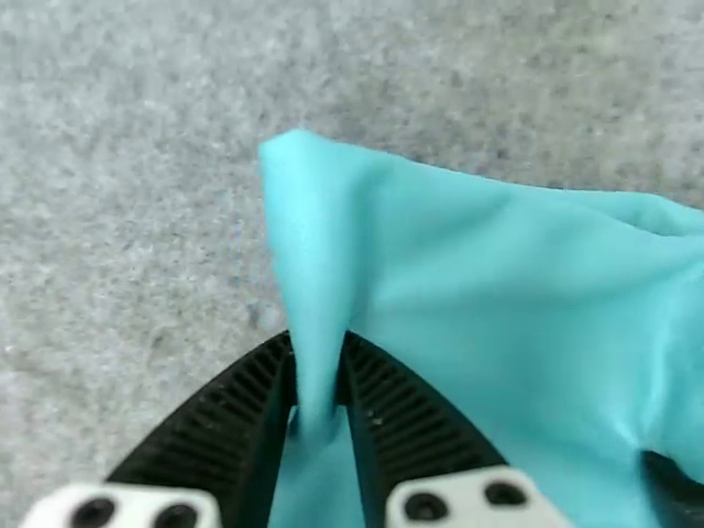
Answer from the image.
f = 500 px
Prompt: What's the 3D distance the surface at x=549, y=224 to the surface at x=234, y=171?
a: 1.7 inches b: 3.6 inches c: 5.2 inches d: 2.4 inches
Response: b

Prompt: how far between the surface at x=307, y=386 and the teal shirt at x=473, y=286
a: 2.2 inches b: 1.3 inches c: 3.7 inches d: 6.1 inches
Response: a

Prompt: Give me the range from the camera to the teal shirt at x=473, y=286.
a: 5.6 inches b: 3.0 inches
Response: a

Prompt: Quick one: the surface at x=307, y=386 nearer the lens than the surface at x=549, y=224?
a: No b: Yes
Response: b

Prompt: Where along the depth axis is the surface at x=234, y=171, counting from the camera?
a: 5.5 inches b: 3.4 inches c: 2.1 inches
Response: a

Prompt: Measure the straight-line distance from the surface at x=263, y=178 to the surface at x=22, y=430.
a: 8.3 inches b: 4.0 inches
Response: b

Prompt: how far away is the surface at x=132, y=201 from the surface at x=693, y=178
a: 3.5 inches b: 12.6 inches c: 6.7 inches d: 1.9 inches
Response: c

